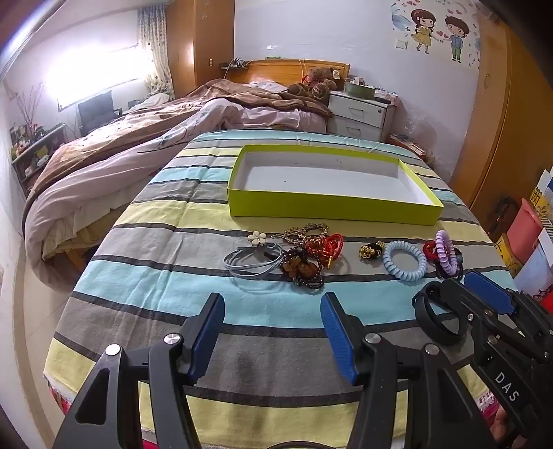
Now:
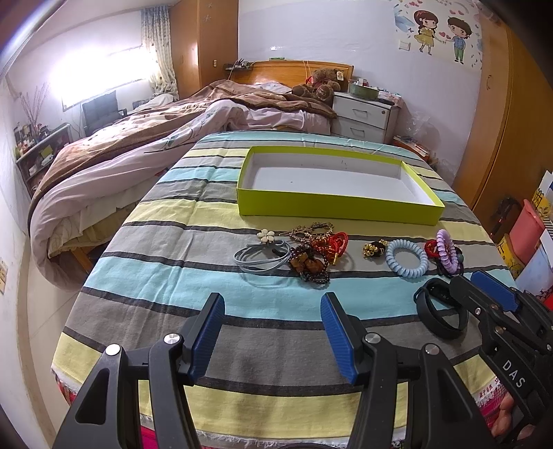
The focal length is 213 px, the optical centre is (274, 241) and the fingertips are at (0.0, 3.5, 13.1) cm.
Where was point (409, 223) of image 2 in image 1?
[406, 223]
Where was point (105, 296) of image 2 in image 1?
[94, 301]
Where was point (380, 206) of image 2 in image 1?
[377, 206]
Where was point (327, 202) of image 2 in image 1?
[321, 202]
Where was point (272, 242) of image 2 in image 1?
[264, 245]
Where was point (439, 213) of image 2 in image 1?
[438, 213]
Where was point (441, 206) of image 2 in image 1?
[440, 206]
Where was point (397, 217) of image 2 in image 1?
[394, 217]
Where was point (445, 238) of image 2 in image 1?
[444, 239]
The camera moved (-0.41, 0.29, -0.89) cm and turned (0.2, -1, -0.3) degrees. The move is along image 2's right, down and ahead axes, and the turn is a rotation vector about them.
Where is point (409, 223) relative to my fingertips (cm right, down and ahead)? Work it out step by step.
In image 1: (406, 223)
Lens distortion: too large to triangulate
Depth by eye: about 24.3 cm
Right of the camera: about 18.1 cm
Down from the camera: about -2.5 cm
From the fingertips = (right, down, depth) - fingertips = (18.1, -2.5, 24.3) - (0.0, 3.5, 13.1) = (18.1, -6.0, 11.2) cm
Between the fingers? no
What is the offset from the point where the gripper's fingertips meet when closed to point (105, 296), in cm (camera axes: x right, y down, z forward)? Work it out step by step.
In image 1: (94, 301)
Lens distortion: too large to triangulate
Depth by eye: about 15.1 cm
Right of the camera: about -16.1 cm
Down from the camera: about 5.3 cm
From the fingertips = (right, down, depth) - fingertips = (-16.1, 5.3, 15.1) - (0.0, 3.5, 13.1) = (-16.1, 1.8, 2.0) cm
Between the fingers? no
